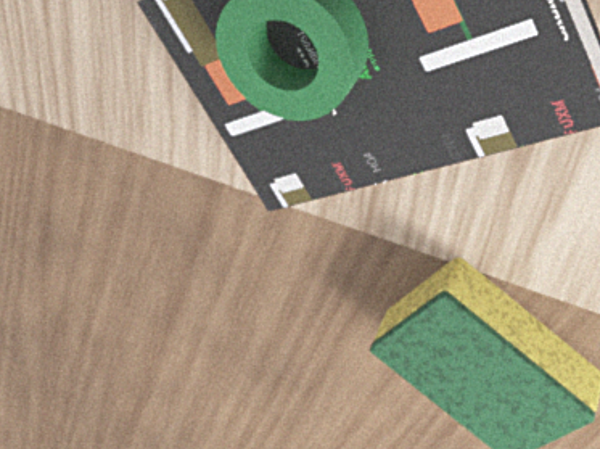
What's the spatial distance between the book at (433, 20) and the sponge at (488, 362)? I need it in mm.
That's roughly 178 millimeters.
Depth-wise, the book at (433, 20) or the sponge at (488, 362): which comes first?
It's the book.
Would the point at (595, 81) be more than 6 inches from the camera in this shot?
yes
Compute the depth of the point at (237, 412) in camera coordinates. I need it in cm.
It's about 61.0 centimeters away.
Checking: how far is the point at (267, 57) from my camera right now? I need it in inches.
Looks like 15.0 inches.
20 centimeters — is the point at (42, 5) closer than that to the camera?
no
